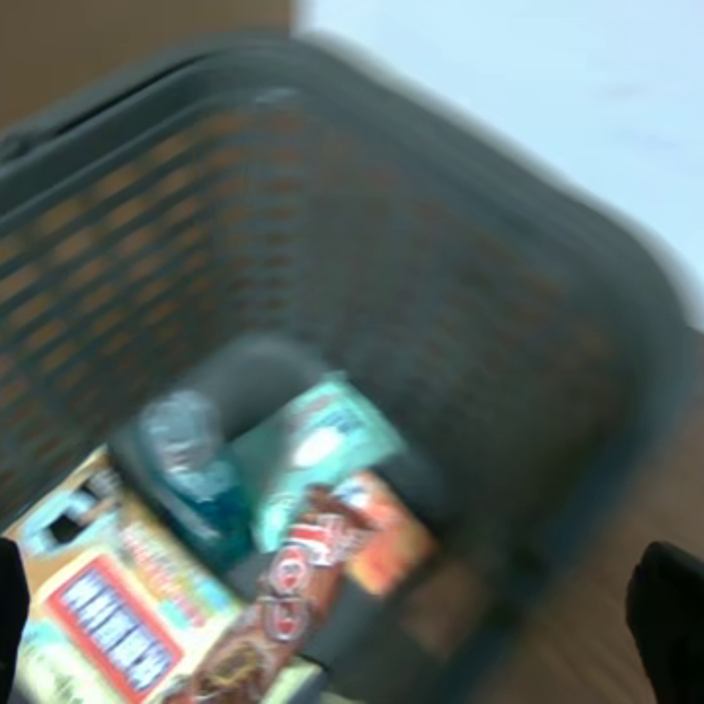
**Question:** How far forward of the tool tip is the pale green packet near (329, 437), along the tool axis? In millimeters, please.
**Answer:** Around 320 mm

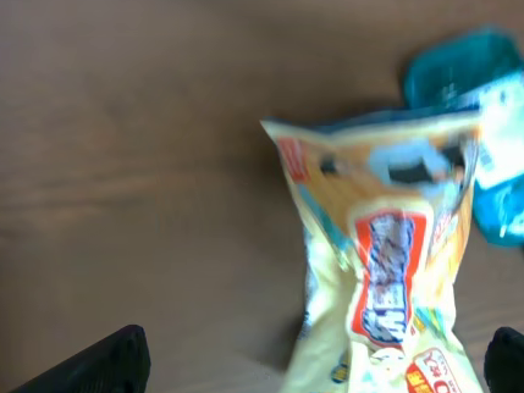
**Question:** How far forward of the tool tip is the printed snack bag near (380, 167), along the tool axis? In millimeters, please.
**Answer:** Around 139 mm

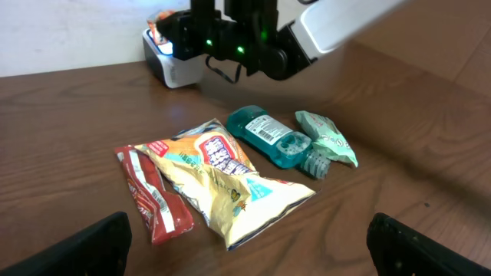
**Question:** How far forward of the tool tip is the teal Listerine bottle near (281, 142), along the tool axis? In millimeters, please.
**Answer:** Around 256 mm

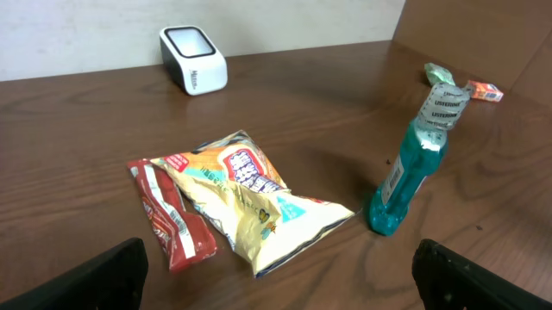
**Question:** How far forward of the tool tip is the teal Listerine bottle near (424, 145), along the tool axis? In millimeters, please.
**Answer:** Around 160 mm

